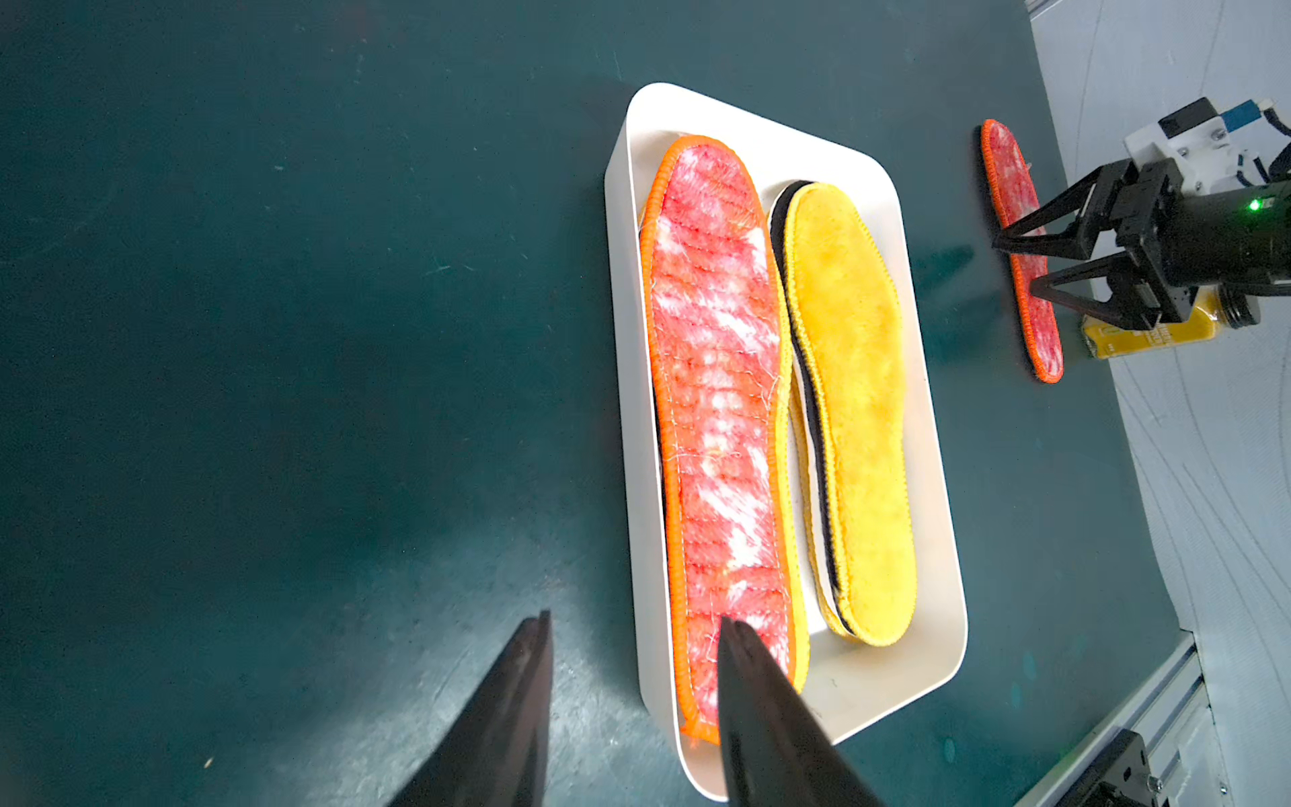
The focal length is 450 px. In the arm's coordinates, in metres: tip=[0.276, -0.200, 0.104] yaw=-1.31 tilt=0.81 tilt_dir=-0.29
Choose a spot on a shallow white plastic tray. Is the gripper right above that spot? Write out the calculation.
Shallow white plastic tray: at (863, 682)
Going straight down, the gripper lands at: (526, 577)
Error right in the image ≈ 0.163 m
Error up in the image ≈ -0.057 m
Image right, in the arm's axes = (cos(yaw), sin(yaw)) = (cos(-1.31), sin(-1.31)) = (0.258, -0.966)
Image up, in the arm's axes = (-sin(yaw), cos(yaw)) = (0.966, 0.258)
Move = error right * image right + error up * image up = 0.163 * (0.258, -0.966) + (-0.057) * (0.966, 0.258) = (-0.013, -0.172) m
New position = tip + move = (0.276, -0.200) + (-0.013, -0.172) = (0.263, -0.372) m
Length of the move = sqrt((-0.013)^2 + (-0.172)^2) = 0.172 m
Lined up (within 0.02 m)? 0.172 >= 0.02, so no
